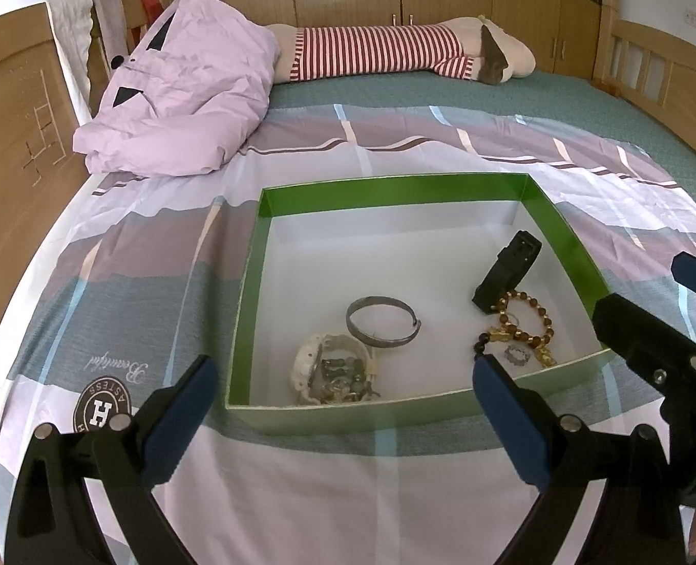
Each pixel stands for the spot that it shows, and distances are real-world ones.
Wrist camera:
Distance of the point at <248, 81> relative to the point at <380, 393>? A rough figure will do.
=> Approximately 58 cm
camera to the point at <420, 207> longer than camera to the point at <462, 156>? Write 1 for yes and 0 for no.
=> 0
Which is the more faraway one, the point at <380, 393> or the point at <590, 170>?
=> The point at <590, 170>
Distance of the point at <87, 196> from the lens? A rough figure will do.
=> Approximately 46 cm
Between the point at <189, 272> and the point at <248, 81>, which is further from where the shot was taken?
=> The point at <248, 81>
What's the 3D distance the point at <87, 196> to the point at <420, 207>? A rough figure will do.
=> Approximately 62 cm
